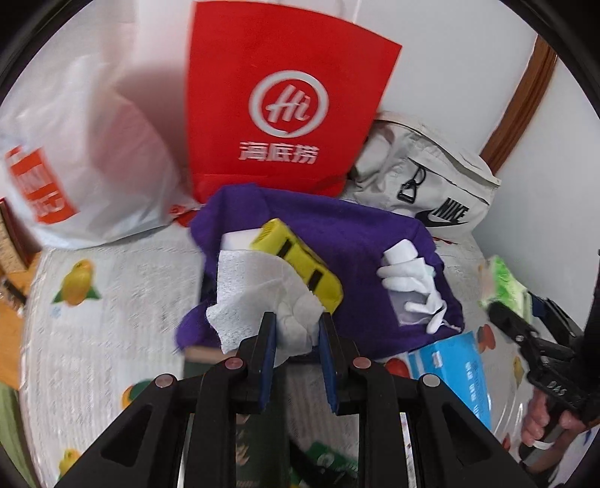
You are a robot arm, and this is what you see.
**i need the depth for the crumpled white tissue at (262, 296)**
11.7 cm

**Tell me if the surface at (240, 329) is beyond 21 cm from the camera. True or false?**
false

**How much farther away does the surface at (401, 220) sit than the surface at (315, 151)?**
7.7 cm

**Depth to the purple cloth at (356, 255), please.**
31.7 cm

**Compute the norm of the vector from the purple cloth at (356, 255) to the crumpled white tissue at (262, 296).**
22.6 cm

**What depth would a depth sensor at the camera report for the surface at (240, 312)?**
11.5 cm

**At what distance from the camera does the surface at (468, 372) appear?**
19.0 cm

**What's the depth of the surface at (240, 202) in this frame?**
28.4 cm

